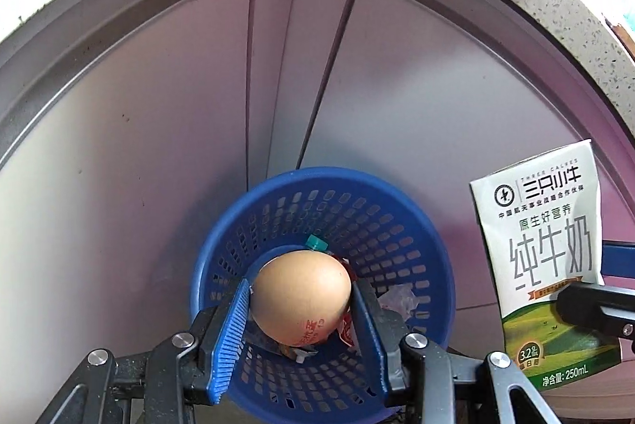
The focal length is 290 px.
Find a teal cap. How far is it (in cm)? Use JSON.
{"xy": [316, 242], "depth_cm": 41.0}
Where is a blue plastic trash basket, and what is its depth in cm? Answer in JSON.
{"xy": [406, 220], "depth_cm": 28.3}
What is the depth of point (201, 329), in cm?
8.3
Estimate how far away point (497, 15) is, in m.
0.109
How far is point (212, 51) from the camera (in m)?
0.146
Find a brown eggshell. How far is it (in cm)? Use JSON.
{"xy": [300, 297], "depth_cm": 10.2}
